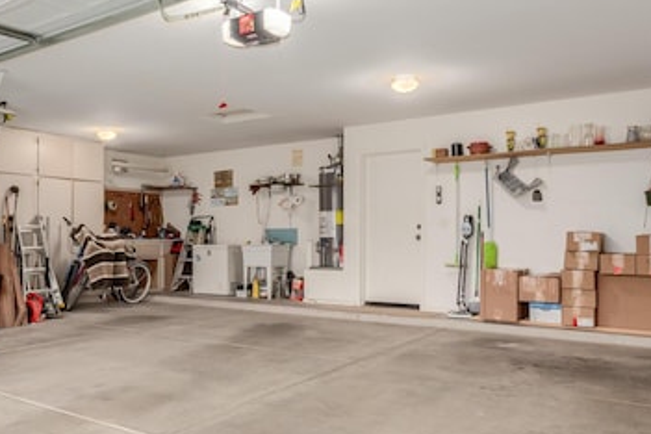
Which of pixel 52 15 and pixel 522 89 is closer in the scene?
pixel 52 15

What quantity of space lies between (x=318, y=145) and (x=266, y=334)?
4048mm

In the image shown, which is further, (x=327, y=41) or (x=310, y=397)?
(x=327, y=41)

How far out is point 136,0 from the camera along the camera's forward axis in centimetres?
346

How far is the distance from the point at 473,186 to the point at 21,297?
5.85 metres

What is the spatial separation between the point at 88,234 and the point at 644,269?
268 inches

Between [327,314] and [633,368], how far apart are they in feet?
11.8

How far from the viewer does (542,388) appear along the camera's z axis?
405 cm

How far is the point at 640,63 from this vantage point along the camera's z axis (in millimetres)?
5608

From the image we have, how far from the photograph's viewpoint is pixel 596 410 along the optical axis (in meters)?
3.58

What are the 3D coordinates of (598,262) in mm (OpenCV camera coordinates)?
(2829, 505, 6326)

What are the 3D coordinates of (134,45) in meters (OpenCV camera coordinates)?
(-1.57, -1.39, 4.36)

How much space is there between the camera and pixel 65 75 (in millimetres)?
5063

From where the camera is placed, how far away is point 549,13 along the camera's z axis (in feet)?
14.0

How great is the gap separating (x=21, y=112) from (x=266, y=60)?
3.61 meters

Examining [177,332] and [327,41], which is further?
[177,332]

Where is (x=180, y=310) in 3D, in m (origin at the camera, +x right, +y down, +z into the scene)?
(-2.11, 1.36, 7.64)

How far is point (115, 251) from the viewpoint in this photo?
25.5ft

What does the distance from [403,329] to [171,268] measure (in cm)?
512

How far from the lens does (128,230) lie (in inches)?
355

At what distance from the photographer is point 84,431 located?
2.76m

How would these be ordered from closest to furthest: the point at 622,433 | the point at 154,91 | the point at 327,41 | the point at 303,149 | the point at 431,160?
the point at 622,433 → the point at 327,41 → the point at 154,91 → the point at 431,160 → the point at 303,149

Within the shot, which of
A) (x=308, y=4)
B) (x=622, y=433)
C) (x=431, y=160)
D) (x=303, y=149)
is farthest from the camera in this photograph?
(x=303, y=149)
